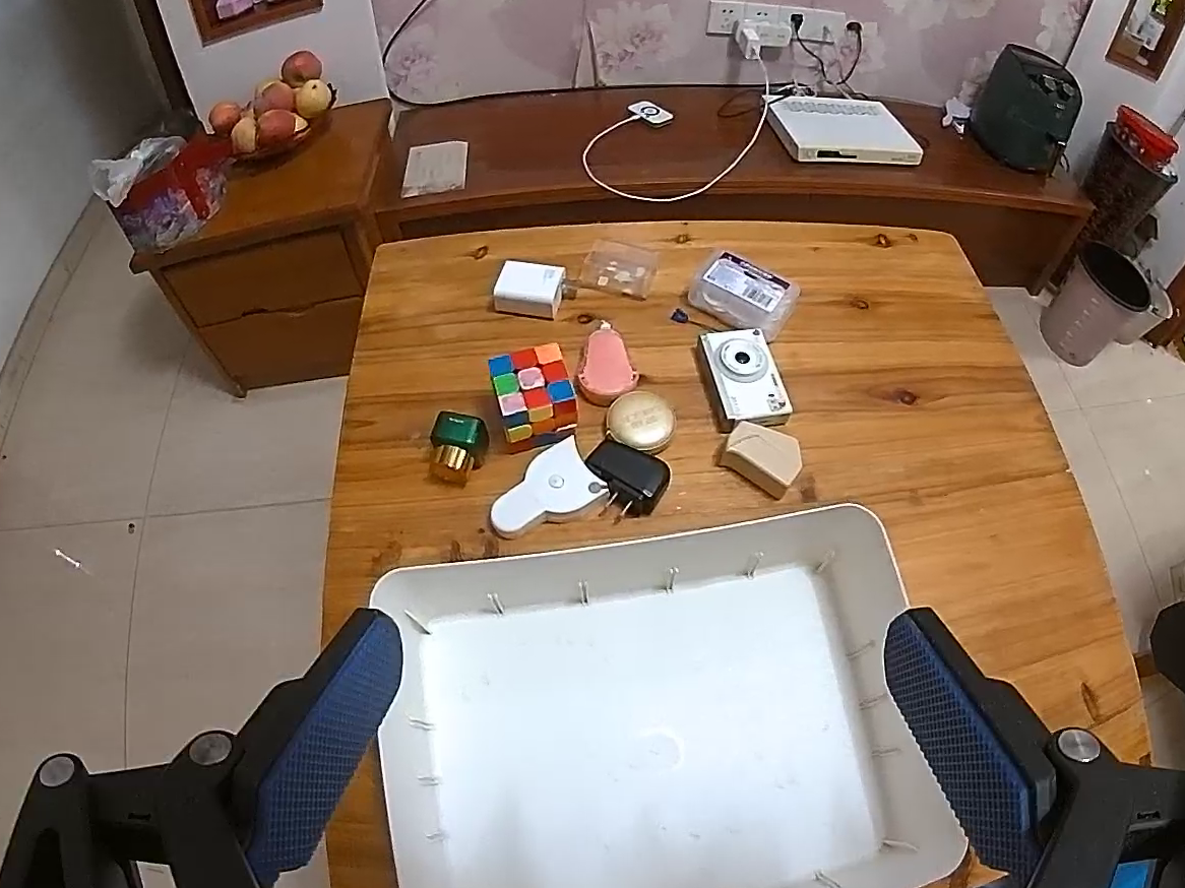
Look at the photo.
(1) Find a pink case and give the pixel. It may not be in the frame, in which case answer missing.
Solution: (x=608, y=368)
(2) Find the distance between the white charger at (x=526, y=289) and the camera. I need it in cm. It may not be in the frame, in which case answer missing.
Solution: 52.7 centimetres
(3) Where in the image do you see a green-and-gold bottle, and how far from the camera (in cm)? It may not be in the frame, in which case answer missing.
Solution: (x=458, y=446), 43.9 centimetres
